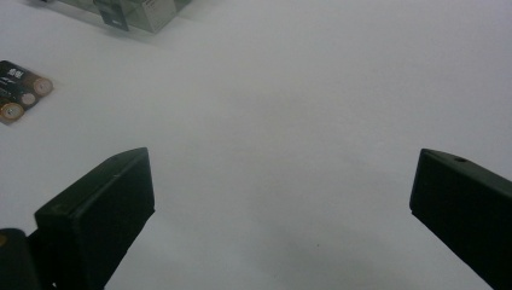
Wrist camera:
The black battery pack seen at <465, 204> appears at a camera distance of 9 centimeters.
